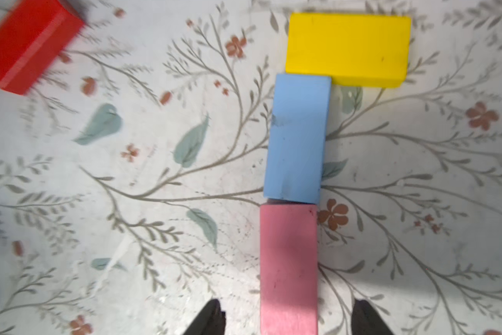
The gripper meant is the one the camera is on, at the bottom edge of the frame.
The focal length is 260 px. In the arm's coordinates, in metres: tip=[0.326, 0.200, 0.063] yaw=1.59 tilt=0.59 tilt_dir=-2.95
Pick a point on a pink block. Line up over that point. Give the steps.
Pink block: at (287, 221)
Going straight down, the gripper lands at: (299, 285)
Gap right in the picture ~ -0.006 m
Gap up in the picture ~ 0.028 m
Picture right, in the arm's axes = (cos(yaw), sin(yaw)) = (cos(1.59), sin(1.59)) = (-0.019, 1.000)
Picture up, in the arm's axes = (-sin(yaw), cos(yaw)) = (-1.000, -0.019)
Move = gap right * picture right + gap up * picture up = -0.006 * (-0.019, 1.000) + 0.028 * (-1.000, -0.019) = (-0.028, -0.007) m
Goal = tip + move = (0.326, 0.200) + (-0.028, -0.007) = (0.298, 0.193) m
Distance to move = sqrt((-0.028)**2 + (-0.007)**2) = 0.029 m
Lined up before the move (within 0.02 m)? 0.029 >= 0.02, so no
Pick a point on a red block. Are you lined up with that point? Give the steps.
Red block: at (37, 29)
Going straight down, the gripper lands at: (299, 285)
Gap right in the picture ~ -0.155 m
Gap up in the picture ~ 0.131 m
Picture right, in the arm's axes = (cos(yaw), sin(yaw)) = (cos(1.59), sin(1.59)) = (-0.019, 1.000)
Picture up, in the arm's axes = (-sin(yaw), cos(yaw)) = (-1.000, -0.019)
Move = gap right * picture right + gap up * picture up = -0.155 * (-0.019, 1.000) + 0.131 * (-1.000, -0.019) = (-0.128, -0.157) m
Goal = tip + move = (0.326, 0.200) + (-0.128, -0.157) = (0.198, 0.043) m
Distance to move = sqrt((-0.128)**2 + (-0.157)**2) = 0.203 m
Lined up (within 0.02 m)? 0.203 >= 0.02, so no
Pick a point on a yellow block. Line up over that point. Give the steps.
Yellow block: at (348, 47)
Going straight down, the gripper lands at: (299, 285)
Gap right in the picture ~ 0.026 m
Gap up in the picture ~ 0.110 m
Picture right, in the arm's axes = (cos(yaw), sin(yaw)) = (cos(1.59), sin(1.59)) = (-0.019, 1.000)
Picture up, in the arm's axes = (-sin(yaw), cos(yaw)) = (-1.000, -0.019)
Move = gap right * picture right + gap up * picture up = 0.026 * (-0.019, 1.000) + 0.110 * (-1.000, -0.019) = (-0.110, 0.024) m
Goal = tip + move = (0.326, 0.200) + (-0.110, 0.024) = (0.216, 0.224) m
Distance to move = sqrt((-0.110)**2 + 0.024**2) = 0.113 m
Lined up before the move (within 0.02 m)? 0.113 >= 0.02, so no
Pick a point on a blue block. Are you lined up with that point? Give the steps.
Blue block: at (302, 92)
Going straight down, the gripper lands at: (299, 285)
Gap right in the picture ~ 0.002 m
Gap up in the picture ~ 0.089 m
Picture right, in the arm's axes = (cos(yaw), sin(yaw)) = (cos(1.59), sin(1.59)) = (-0.019, 1.000)
Picture up, in the arm's axes = (-sin(yaw), cos(yaw)) = (-1.000, -0.019)
Move = gap right * picture right + gap up * picture up = 0.002 * (-0.019, 1.000) + 0.089 * (-1.000, -0.019) = (-0.089, 0.000) m
Goal = tip + move = (0.326, 0.200) + (-0.089, 0.000) = (0.237, 0.200) m
Distance to move = sqrt((-0.089)**2 + 0.000**2) = 0.089 m
Lined up (within 0.02 m)? 0.089 >= 0.02, so no
